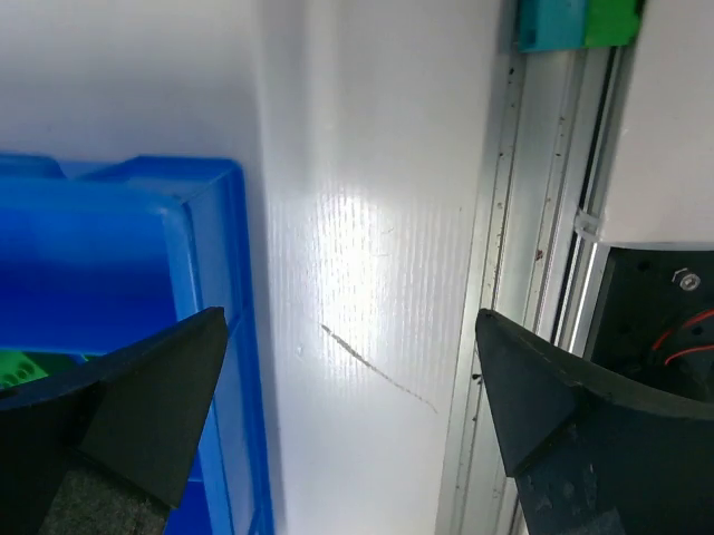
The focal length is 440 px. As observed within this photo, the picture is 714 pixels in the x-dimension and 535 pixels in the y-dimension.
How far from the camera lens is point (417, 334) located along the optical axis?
269 mm

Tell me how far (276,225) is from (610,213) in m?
0.18

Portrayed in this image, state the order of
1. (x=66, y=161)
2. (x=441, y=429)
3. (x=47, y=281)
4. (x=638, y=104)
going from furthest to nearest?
(x=441, y=429) > (x=47, y=281) > (x=66, y=161) > (x=638, y=104)

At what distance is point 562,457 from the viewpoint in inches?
3.31

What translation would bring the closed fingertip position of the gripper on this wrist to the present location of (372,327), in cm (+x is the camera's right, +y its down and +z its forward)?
(0.9, 1.9, 11.9)

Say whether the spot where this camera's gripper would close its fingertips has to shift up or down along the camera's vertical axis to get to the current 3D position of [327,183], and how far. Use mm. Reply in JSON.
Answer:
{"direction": "up", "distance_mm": 62}

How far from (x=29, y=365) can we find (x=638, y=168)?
36.0 cm

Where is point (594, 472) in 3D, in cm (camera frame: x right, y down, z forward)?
(3.8, 3.5, 7.2)

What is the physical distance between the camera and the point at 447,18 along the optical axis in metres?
0.20

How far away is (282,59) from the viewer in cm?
20.9

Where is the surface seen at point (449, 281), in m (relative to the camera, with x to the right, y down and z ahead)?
(0.047, 0.010, 0.253)

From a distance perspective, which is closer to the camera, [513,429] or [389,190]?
[513,429]

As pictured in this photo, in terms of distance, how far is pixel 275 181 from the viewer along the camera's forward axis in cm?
23.4

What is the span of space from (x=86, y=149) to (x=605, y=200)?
0.893 ft

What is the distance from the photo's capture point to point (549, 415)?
9.0 centimetres

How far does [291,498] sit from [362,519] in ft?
0.19

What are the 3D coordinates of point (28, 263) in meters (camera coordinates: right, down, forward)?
(-0.200, 0.000, 0.255)

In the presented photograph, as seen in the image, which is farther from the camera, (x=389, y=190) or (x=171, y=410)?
(x=389, y=190)

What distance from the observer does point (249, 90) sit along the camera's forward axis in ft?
0.71

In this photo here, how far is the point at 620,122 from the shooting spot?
20.5 centimetres

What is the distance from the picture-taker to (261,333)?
0.27 m

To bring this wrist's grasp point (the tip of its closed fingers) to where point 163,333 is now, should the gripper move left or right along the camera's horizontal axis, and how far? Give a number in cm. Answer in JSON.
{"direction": "left", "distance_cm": 4.9}

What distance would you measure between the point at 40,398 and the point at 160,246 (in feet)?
0.61

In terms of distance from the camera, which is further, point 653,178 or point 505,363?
point 653,178

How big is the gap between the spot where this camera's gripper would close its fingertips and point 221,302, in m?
0.09

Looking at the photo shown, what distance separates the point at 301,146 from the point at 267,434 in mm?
202

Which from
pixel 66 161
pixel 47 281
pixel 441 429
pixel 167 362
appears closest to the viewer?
pixel 167 362
